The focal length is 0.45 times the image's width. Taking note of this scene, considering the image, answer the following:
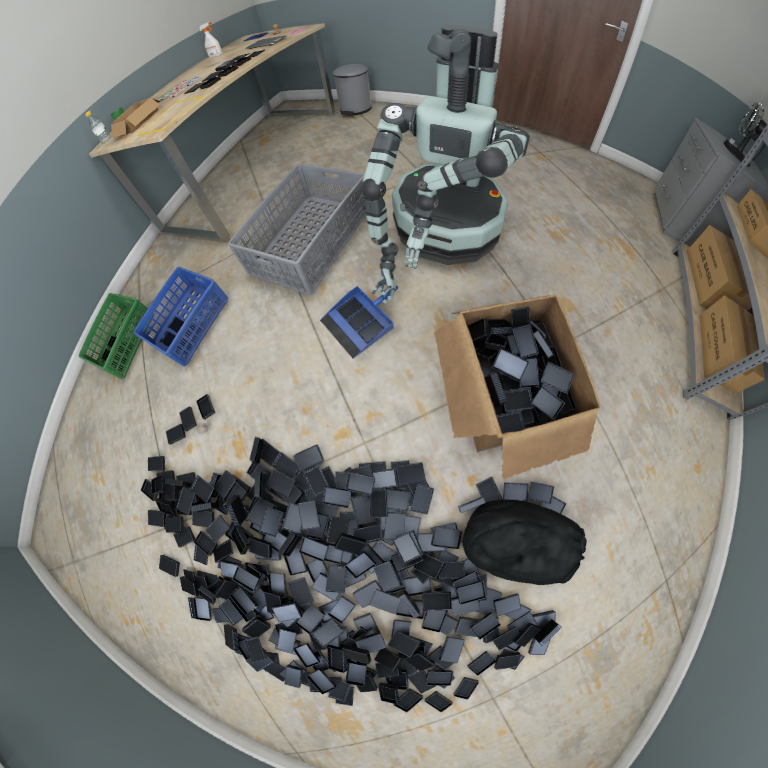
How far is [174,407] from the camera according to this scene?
137.8cm

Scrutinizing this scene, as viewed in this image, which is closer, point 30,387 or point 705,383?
point 705,383

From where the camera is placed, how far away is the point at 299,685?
0.939 m

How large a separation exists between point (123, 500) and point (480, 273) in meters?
2.014

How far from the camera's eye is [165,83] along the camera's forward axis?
1.201 meters

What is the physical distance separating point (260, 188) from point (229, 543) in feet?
6.409

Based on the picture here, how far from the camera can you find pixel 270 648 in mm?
1032

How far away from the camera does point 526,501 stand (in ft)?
3.785

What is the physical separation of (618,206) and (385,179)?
5.269ft

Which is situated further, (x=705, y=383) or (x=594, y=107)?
(x=594, y=107)

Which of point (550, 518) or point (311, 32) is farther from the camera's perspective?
point (311, 32)

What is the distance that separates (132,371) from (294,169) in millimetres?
1339

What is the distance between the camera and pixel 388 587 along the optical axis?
3.411 feet

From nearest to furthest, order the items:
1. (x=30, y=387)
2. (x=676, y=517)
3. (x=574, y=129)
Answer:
1. (x=676, y=517)
2. (x=30, y=387)
3. (x=574, y=129)

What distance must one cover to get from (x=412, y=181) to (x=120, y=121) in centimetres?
152.9

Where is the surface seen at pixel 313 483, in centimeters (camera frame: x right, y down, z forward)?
(-26.0, 36.7, 121.4)

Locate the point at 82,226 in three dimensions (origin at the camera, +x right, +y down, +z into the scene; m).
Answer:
(-1.645, -0.859, 1.217)

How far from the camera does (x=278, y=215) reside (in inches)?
66.66

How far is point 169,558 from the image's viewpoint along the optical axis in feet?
3.772

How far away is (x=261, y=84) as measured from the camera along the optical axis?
6.062 ft

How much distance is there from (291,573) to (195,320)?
114.8 cm

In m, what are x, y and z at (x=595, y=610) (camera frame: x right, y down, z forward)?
(0.851, 0.911, 0.985)

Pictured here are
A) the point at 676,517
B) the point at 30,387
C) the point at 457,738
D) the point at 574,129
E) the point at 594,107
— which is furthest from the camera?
the point at 574,129
